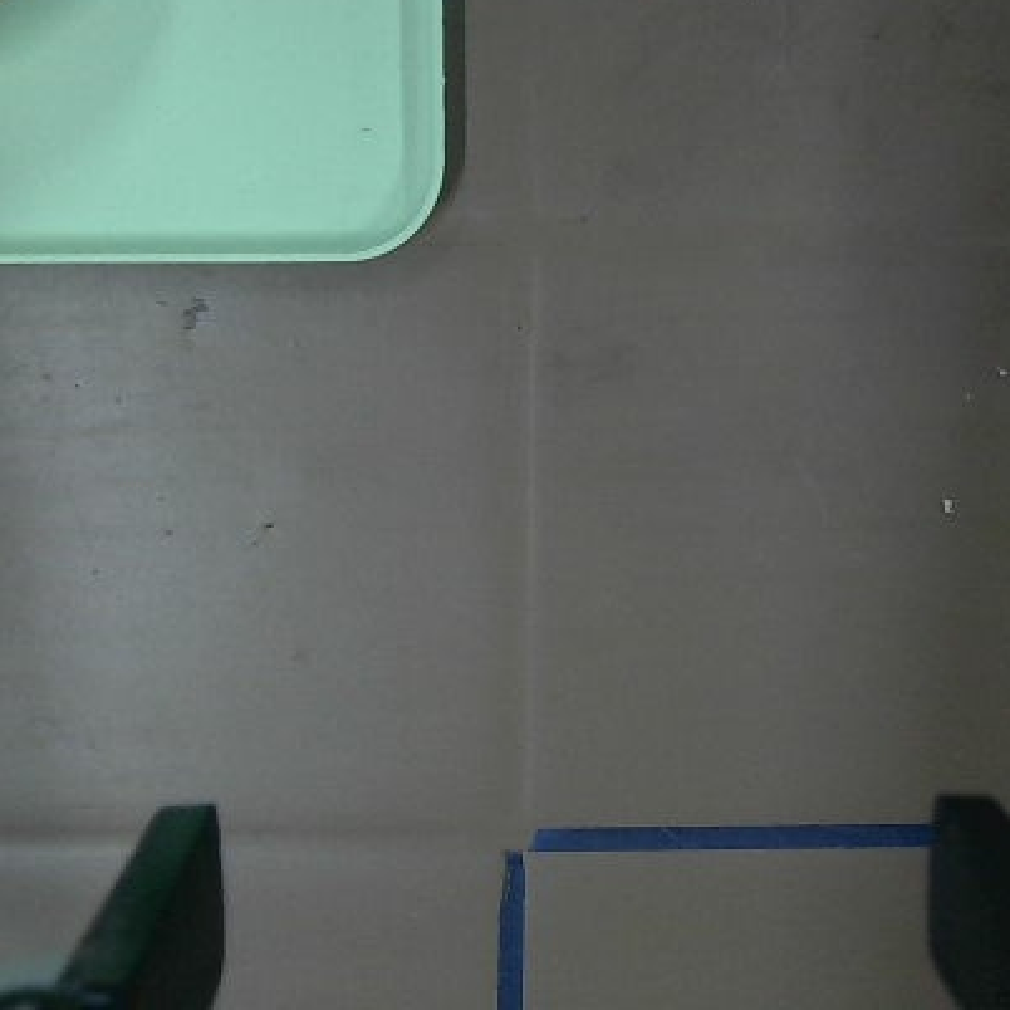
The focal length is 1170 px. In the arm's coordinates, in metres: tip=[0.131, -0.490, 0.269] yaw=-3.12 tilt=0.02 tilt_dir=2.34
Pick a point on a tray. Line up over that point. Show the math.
Tray: at (207, 74)
Going straight down, the gripper lands at: (506, 470)
Offset right in the picture ~ -0.100 m
Offset up in the picture ~ 0.143 m
Picture right, in the arm's axes = (cos(yaw), sin(yaw)) = (cos(-3.12), sin(-3.12)) = (-1.000, -0.022)
Picture up, in the arm's axes = (-sin(yaw), cos(yaw)) = (0.022, -1.000)
Move = offset right * picture right + offset up * picture up = -0.100 * (-1.000, -0.022) + 0.143 * (0.022, -1.000) = (0.103, -0.141) m
Goal = tip + move = (0.131, -0.490) + (0.103, -0.141) = (0.234, -0.631) m
Length of the move = sqrt(0.103**2 + (-0.141)**2) = 0.175 m
Lined up before the move (within 0.02 m)? 0.175 >= 0.02, so no
